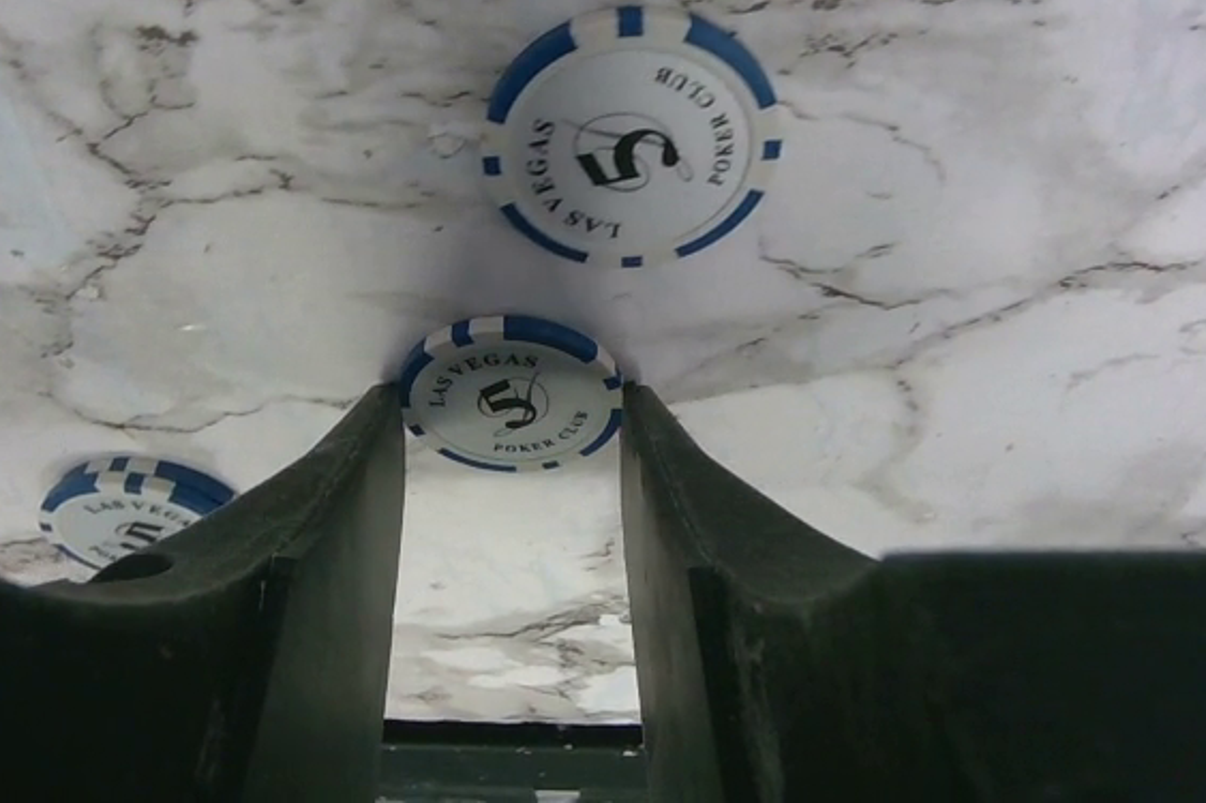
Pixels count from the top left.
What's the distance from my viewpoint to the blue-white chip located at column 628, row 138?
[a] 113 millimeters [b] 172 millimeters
[a]
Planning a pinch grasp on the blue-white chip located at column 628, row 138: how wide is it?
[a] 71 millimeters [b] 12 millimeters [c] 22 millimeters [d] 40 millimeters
[d]
